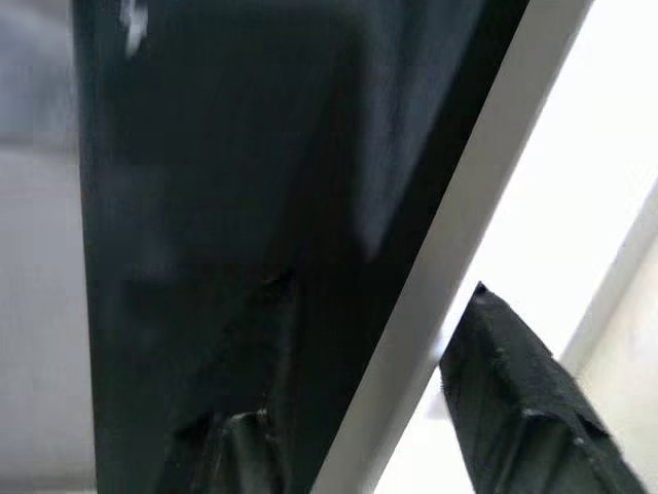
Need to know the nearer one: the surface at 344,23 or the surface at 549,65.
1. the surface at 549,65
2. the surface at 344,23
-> 1
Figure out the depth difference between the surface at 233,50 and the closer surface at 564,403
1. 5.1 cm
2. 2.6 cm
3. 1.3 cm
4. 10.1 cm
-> 2
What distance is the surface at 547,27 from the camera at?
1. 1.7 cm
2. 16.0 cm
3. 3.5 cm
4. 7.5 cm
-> 4
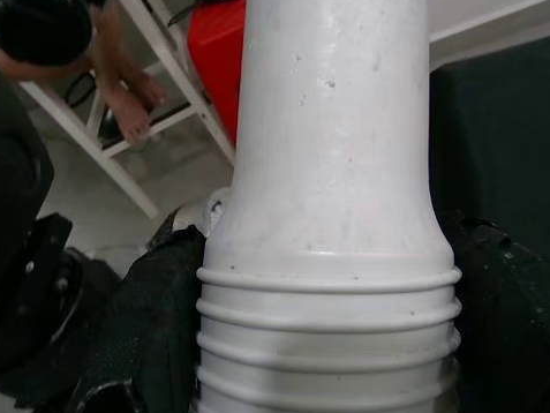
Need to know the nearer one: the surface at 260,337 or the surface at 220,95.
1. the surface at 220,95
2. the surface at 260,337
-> 2
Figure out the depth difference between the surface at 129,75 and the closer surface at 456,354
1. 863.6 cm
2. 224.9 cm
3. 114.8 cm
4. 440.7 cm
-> 3
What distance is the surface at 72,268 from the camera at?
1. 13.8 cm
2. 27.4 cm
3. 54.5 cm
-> 2
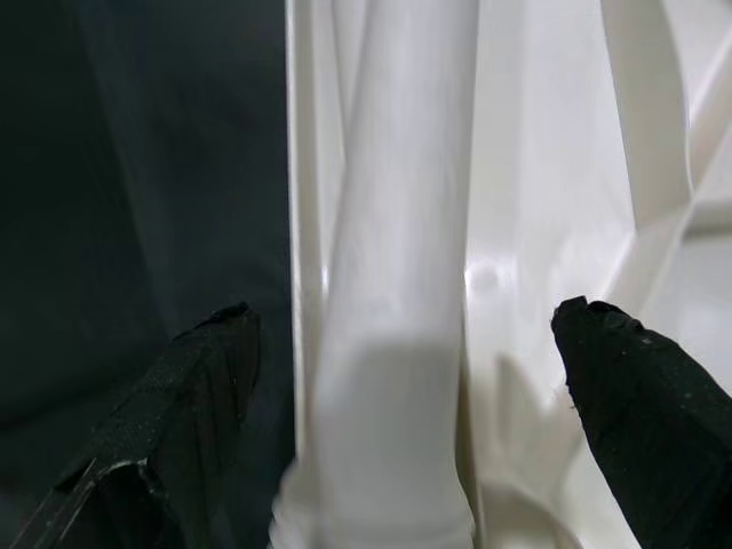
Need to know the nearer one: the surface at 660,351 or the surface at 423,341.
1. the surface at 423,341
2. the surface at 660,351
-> 2
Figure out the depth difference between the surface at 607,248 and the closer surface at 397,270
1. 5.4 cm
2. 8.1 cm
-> 1
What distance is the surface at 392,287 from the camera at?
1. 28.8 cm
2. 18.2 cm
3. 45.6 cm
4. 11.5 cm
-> 4
